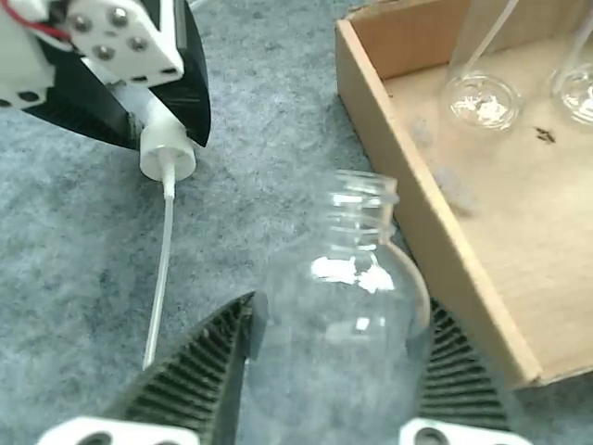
The distance between the lens and the box wall near (407, 204) is 15.5 cm.
The photo places the surface at (130, 132) at a depth of 18.5 cm.
The surface at (171, 88) appears at a camera distance of 14.7 cm.
Between the surface at (177, 294) and the surface at (303, 339), the more distant from the lens is the surface at (177, 294).
The surface at (17, 363) lies at roughly 15.8 cm from the camera.
The actual distance between the box wall near (407, 204) and the surface at (177, 294) is close to 9.7 cm.
Looking at the surface at (168, 38) and the surface at (249, 89), what sits nearer the lens is the surface at (168, 38).
